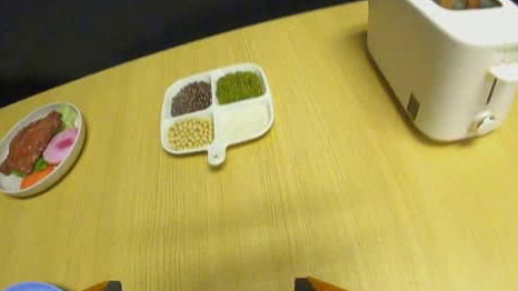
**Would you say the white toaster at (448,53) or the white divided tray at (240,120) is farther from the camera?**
the white divided tray

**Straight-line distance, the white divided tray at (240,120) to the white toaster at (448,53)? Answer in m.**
0.280 metres

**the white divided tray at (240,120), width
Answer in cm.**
16.4 centimetres

